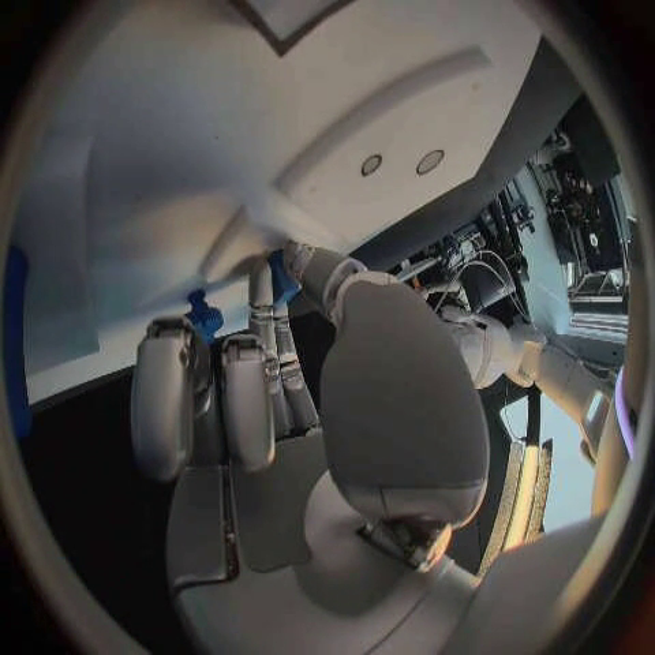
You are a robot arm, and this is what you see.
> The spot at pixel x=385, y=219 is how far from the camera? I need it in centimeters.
It's about 15.9cm away.
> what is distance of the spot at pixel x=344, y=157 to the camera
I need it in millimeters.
About 69mm.
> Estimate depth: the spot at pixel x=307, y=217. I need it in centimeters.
About 10.8cm from the camera.
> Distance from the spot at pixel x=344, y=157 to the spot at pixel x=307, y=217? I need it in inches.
About 1.7in.
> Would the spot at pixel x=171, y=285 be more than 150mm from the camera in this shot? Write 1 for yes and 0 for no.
0
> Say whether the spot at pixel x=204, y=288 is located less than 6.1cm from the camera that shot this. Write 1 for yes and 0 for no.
0
